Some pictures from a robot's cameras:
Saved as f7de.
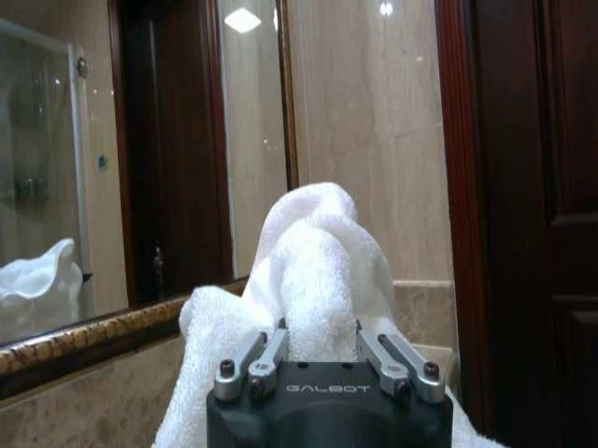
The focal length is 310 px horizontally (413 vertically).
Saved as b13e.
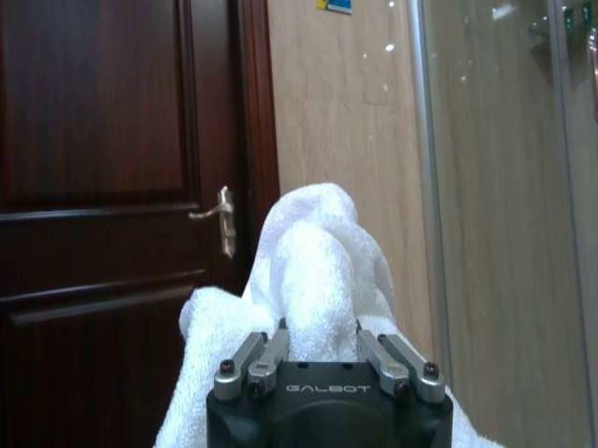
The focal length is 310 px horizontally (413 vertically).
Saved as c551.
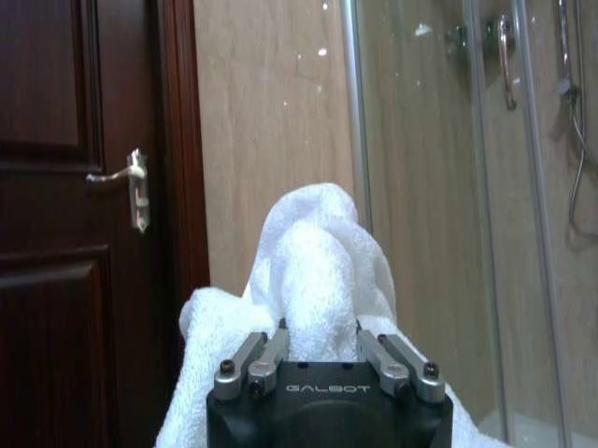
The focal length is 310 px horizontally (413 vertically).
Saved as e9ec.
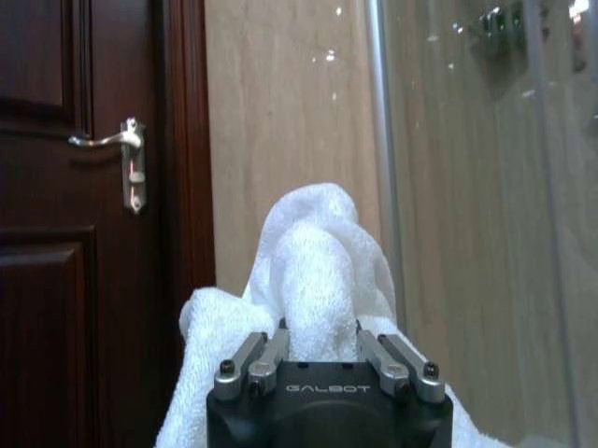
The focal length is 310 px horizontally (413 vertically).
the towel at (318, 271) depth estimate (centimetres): 19.7
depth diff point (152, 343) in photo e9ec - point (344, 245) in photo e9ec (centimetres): 38.7
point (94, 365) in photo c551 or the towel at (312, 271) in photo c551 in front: towel at (312, 271) in photo c551
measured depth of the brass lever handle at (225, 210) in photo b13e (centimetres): 84.9
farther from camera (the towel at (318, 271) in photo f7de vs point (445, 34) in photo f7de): point (445, 34) in photo f7de
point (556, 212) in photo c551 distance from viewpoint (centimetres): 116.9
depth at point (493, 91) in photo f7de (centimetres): 75.1
